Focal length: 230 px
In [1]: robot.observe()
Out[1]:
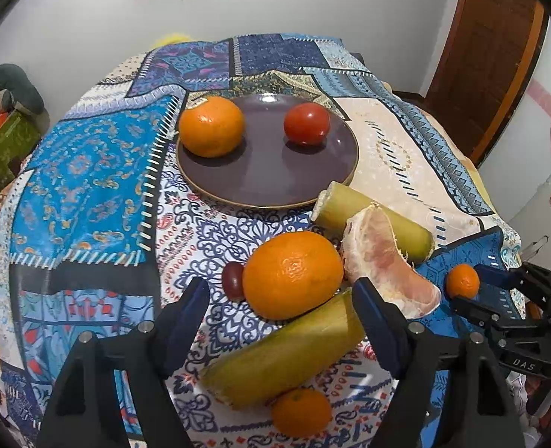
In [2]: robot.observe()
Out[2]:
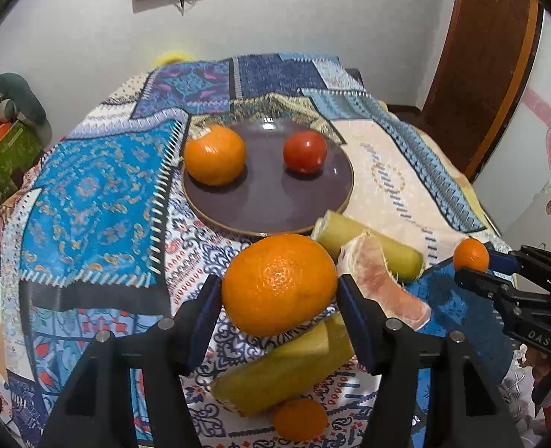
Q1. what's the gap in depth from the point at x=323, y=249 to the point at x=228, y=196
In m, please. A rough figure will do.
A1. 0.12 meters, approximately.

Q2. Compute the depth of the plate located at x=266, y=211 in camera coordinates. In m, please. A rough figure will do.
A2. About 0.23 meters from the camera.

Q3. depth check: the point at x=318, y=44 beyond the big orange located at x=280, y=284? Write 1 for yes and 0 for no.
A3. 1

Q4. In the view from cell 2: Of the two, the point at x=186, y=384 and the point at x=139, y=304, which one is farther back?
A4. Farther: the point at x=139, y=304

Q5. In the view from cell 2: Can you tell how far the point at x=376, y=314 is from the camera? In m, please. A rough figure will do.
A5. Approximately 0.08 meters.

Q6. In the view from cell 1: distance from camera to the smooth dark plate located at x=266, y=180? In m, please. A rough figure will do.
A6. Close to 0.22 meters.

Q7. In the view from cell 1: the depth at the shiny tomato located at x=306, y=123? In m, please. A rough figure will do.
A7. The shiny tomato located at x=306, y=123 sits about 0.21 meters away.

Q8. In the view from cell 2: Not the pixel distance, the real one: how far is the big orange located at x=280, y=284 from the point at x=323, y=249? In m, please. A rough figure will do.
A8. Around 0.03 meters.

